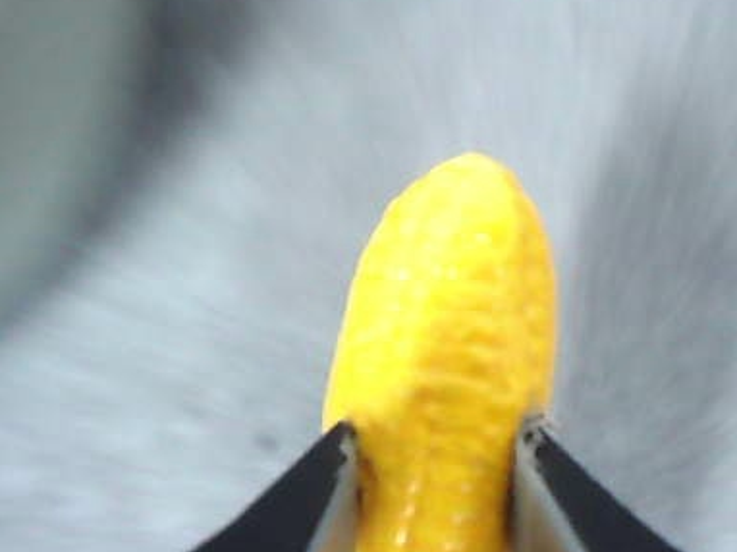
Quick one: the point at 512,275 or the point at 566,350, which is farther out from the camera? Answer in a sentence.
The more distant is the point at 566,350.
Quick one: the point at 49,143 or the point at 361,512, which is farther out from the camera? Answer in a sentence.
The more distant is the point at 49,143.
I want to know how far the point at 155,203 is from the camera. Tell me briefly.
About 9.7 inches from the camera.
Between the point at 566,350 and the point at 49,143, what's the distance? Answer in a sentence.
It comes to 5.6 inches.
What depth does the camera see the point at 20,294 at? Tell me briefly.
Close to 10.0 inches.
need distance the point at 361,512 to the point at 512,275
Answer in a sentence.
That's roughly 1.6 inches.
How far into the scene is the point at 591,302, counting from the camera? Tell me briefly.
About 8.7 inches.
